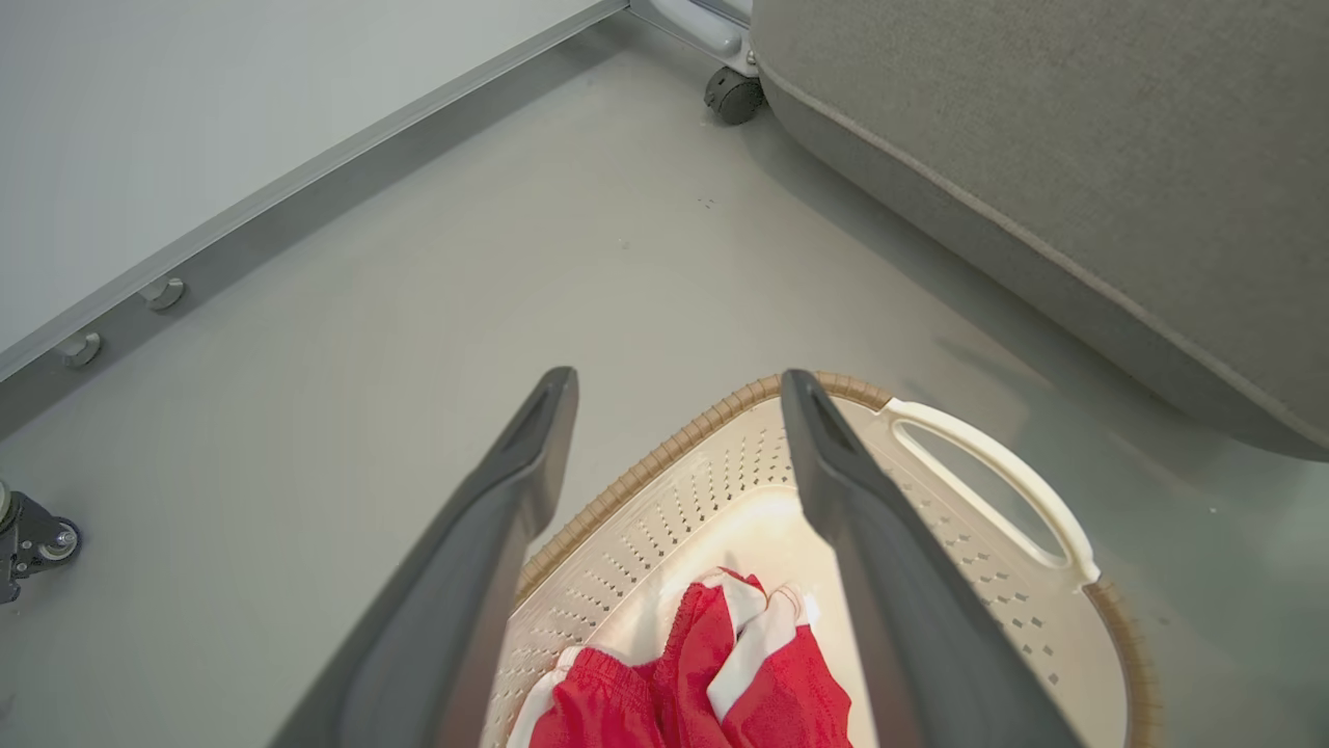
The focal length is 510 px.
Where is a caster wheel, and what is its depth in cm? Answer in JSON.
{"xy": [733, 94], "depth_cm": 53.2}
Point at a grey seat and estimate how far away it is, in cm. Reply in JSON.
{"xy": [1039, 136], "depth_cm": 29.7}
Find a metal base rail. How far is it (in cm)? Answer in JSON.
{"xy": [253, 207], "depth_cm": 44.9}
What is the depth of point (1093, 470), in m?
0.372
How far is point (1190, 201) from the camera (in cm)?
25.7
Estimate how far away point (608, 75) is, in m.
0.600
